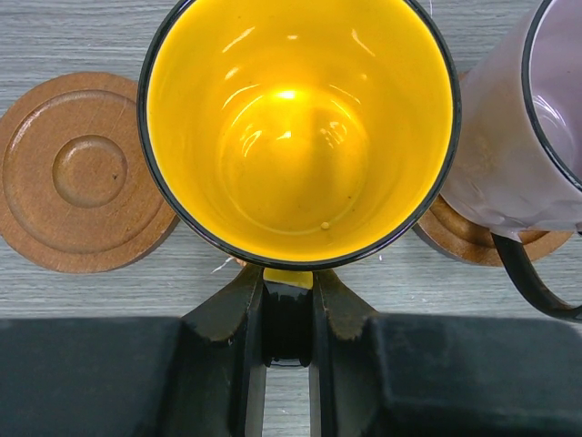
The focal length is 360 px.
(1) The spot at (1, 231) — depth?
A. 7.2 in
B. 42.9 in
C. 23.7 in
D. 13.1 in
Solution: A
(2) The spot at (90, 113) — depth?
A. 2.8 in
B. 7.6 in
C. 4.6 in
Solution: B
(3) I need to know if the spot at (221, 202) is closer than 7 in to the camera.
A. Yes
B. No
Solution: A
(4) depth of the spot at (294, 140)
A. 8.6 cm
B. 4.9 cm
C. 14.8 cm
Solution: C
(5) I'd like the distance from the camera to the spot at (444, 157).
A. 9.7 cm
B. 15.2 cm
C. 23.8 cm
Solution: A
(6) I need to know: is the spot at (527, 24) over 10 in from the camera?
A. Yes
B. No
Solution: B
